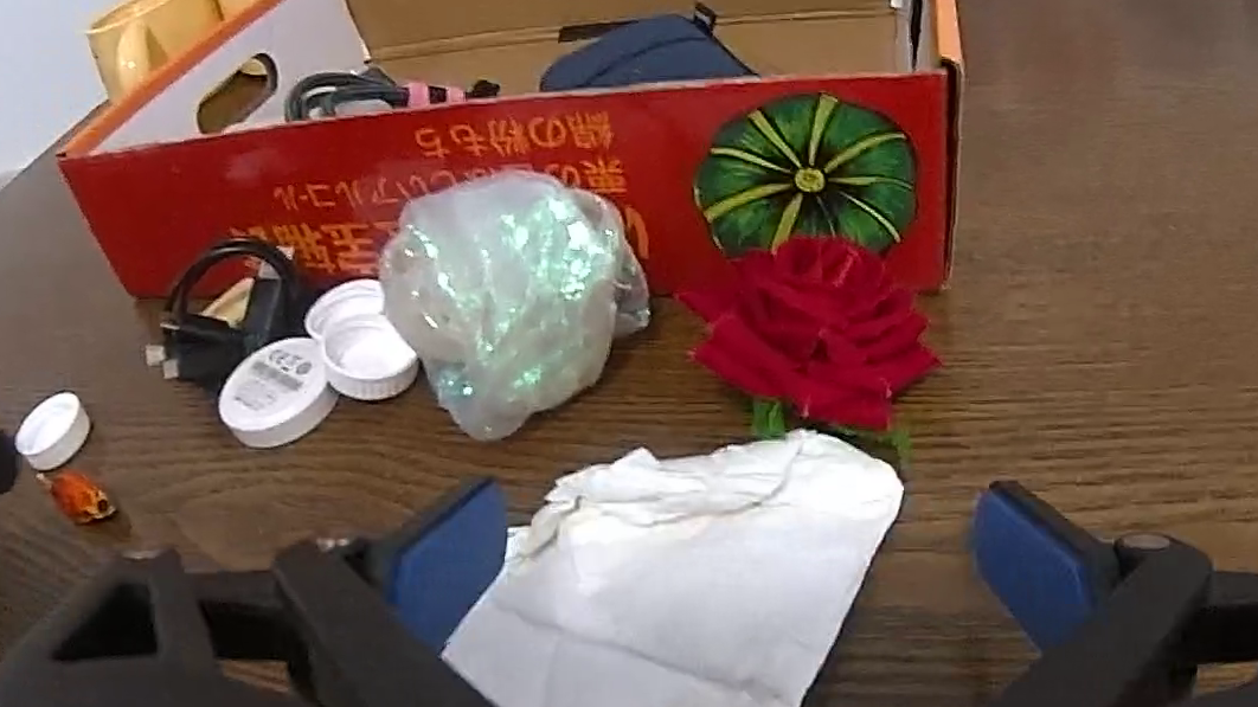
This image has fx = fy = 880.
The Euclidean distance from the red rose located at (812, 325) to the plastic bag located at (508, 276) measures 2.8 in.
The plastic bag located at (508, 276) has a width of 2.4 in.
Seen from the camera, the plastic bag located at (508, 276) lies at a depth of 7.9 in.
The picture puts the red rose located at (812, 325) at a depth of 7.8 in.
